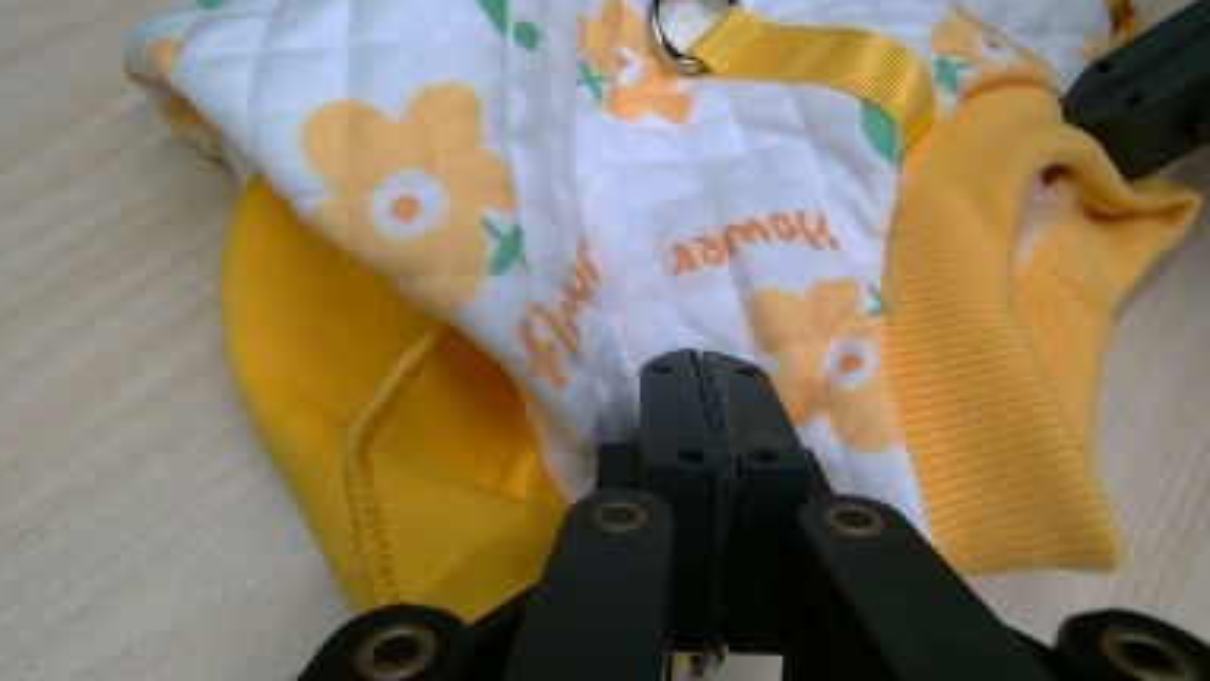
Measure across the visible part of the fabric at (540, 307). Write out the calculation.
Real span ≈ 15.5 cm
Endpoints: (226, 307), (1110, 307)
Span in pixels = 1110 − 226 = 884 px
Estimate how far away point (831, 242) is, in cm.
9.7
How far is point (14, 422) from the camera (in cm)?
10.4
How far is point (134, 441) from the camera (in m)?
0.106
